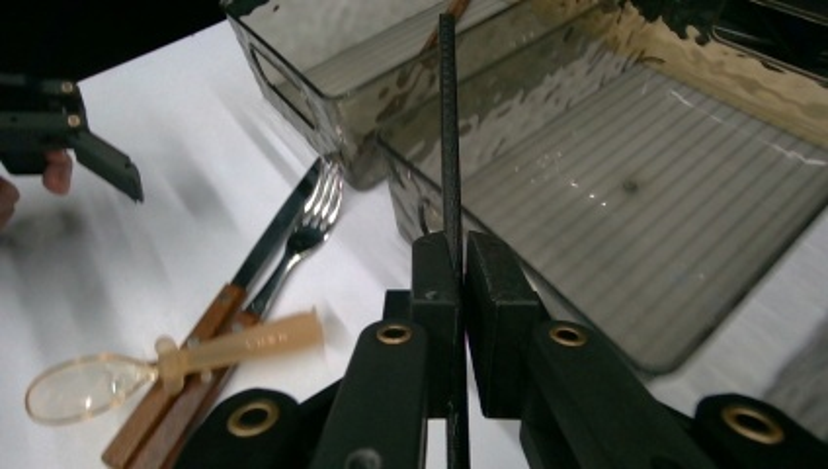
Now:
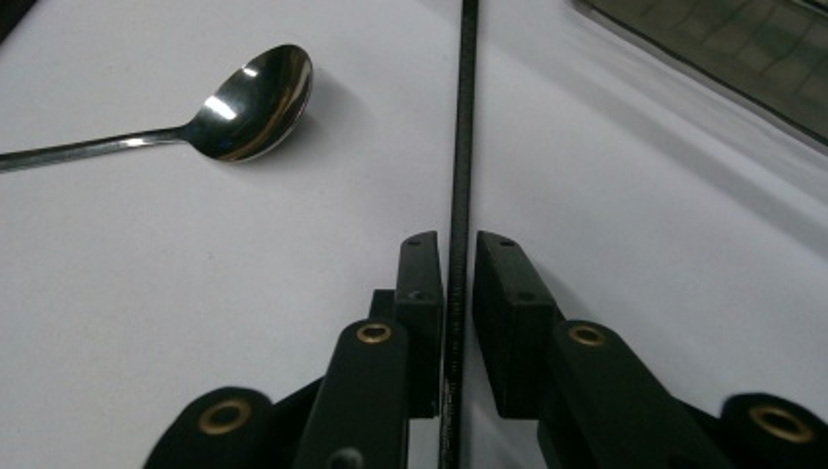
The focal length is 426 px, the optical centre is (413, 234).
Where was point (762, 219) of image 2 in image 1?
out of view
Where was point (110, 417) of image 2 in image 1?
out of view
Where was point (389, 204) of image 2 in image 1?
out of view
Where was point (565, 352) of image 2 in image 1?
on the gripper
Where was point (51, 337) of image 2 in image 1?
out of view
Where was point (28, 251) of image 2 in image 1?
out of view
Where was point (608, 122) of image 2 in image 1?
out of view
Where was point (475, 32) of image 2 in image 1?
out of view
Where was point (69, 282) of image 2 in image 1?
out of view
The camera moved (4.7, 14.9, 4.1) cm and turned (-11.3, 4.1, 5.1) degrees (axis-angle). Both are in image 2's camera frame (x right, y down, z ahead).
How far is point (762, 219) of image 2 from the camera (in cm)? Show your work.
Same point in image 1: out of view, so can't triangulate
Depth ≈ 11.5 cm
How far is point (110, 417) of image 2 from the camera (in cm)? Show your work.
Same point in image 1: out of view, so can't triangulate
Depth ≈ 10.7 cm
